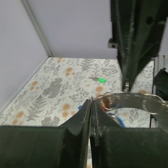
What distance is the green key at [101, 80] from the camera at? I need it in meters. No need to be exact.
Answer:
0.71
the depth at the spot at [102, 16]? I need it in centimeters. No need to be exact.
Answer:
71
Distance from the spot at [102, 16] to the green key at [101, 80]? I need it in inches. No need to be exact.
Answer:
13
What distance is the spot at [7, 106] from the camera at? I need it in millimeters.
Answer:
749
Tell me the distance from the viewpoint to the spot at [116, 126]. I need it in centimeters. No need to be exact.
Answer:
7
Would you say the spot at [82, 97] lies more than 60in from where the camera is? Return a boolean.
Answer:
False
